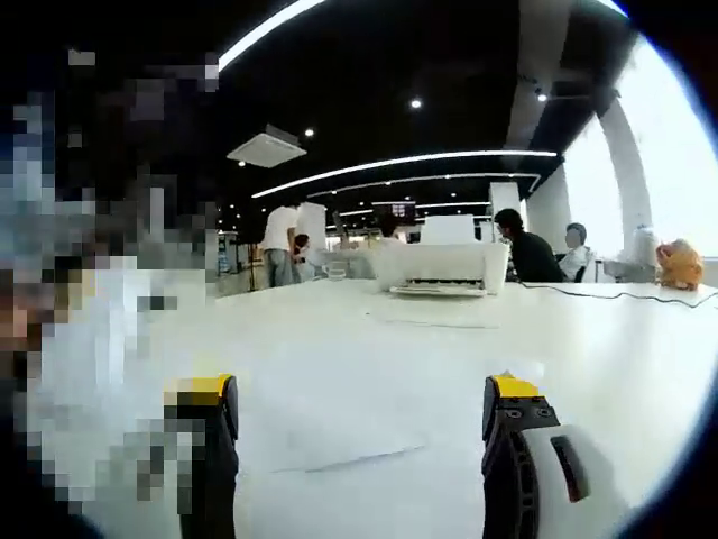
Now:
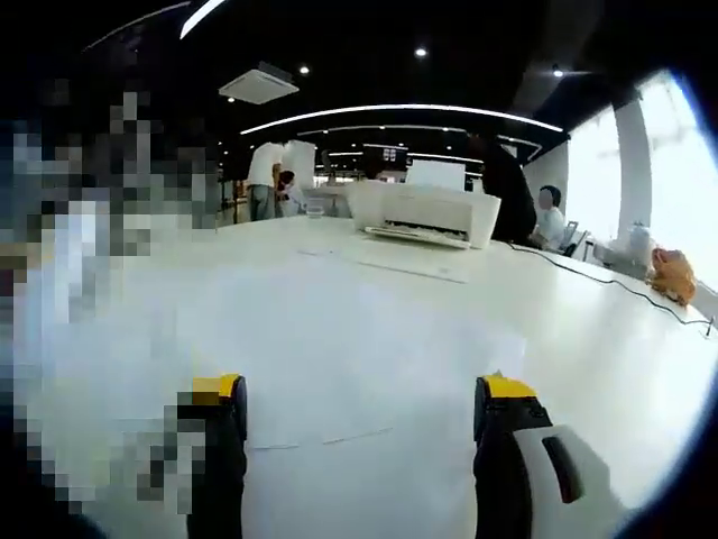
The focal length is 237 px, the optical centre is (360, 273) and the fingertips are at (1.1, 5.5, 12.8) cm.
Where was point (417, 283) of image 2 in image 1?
[447, 333]
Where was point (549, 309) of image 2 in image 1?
[563, 335]
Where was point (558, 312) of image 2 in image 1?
[574, 337]
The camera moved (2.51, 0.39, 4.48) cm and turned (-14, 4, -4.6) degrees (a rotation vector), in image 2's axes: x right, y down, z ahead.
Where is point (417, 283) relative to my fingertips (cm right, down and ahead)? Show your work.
In image 1: (447, 333)
Lens distortion: small
Corrected for the turn = (447, 333) rotated by (14, -4, 4.6) degrees = (424, 279)
Shift in x = 424 - 417 = 7 px, too small to triangulate
Depth: about 30.6 cm
Right of the camera: about 7.6 cm
Down from the camera: about 1.4 cm
From the fingertips = (right, down, depth) - fingertips = (7.6, 1.4, 30.6) - (1.1, 5.5, 12.8) = (6.5, -4.1, 17.8) cm
Between the fingers? no
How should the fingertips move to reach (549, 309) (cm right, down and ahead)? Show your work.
In image 1: (563, 335)
Lens distortion: too large to triangulate
Depth: about 23.6 cm
Right of the camera: about 25.0 cm
Down from the camera: about 4.8 cm
From the fingertips = (right, down, depth) - fingertips = (25.0, 4.8, 23.6) - (1.1, 5.5, 12.8) = (23.9, -0.7, 10.8) cm
Between the fingers? no
